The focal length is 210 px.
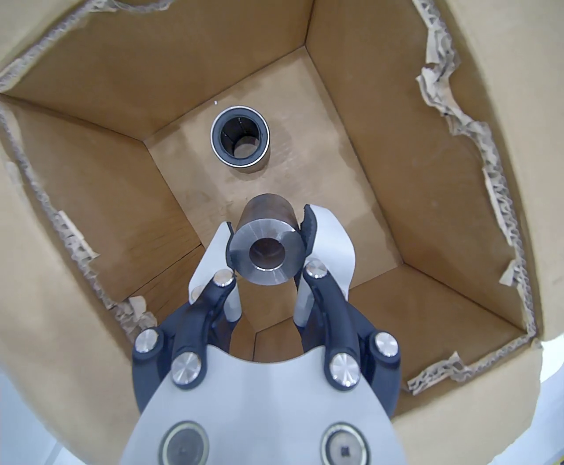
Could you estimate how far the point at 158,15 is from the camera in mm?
115

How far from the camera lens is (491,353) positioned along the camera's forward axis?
12.2 centimetres

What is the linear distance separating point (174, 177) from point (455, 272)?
30.3 centimetres

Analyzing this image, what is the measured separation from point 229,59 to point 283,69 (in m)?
0.068

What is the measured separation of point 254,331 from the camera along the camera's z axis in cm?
27.7

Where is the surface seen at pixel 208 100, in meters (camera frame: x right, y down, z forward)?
(-0.075, -0.141, 0.234)

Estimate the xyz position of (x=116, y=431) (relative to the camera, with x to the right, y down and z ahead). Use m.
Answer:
(-0.109, 0.143, 0.129)

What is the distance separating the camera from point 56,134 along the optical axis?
5.16 inches

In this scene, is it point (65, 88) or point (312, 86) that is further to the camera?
point (312, 86)

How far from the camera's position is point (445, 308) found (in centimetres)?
17.3

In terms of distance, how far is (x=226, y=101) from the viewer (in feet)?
0.768

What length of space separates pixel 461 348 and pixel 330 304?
14.4 cm

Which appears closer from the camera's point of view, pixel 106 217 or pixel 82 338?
pixel 82 338

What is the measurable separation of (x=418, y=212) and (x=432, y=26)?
0.137m

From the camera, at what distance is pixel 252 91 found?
0.232 metres

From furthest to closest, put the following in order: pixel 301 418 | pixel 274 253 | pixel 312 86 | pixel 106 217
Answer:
pixel 312 86 > pixel 106 217 > pixel 274 253 > pixel 301 418

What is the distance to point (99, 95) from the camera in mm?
148
